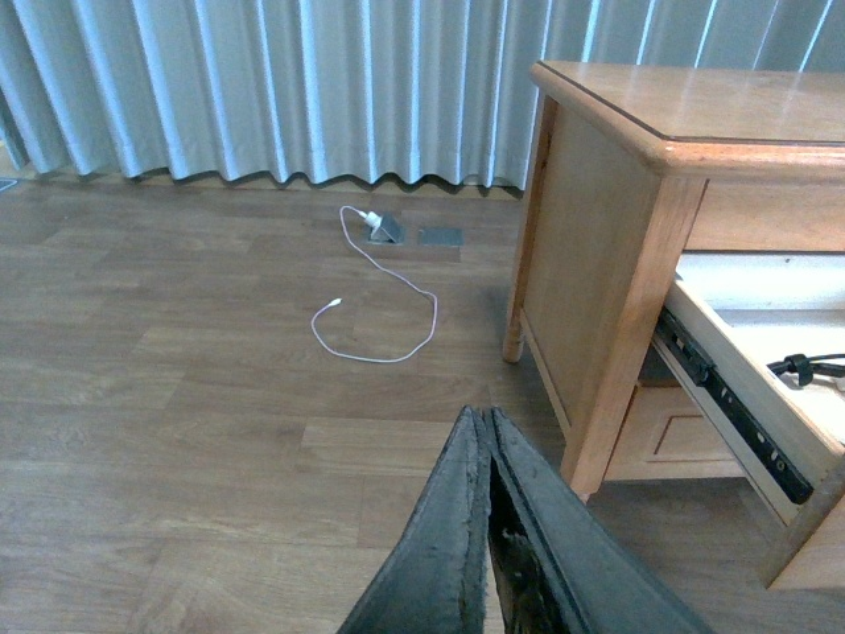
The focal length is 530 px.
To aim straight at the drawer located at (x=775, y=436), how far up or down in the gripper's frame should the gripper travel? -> 17.1 cm down in the tool frame.
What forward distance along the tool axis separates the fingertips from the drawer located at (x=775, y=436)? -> The drawer located at (x=775, y=436): 18.9 cm.
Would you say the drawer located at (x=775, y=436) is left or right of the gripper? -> Right, that's it.
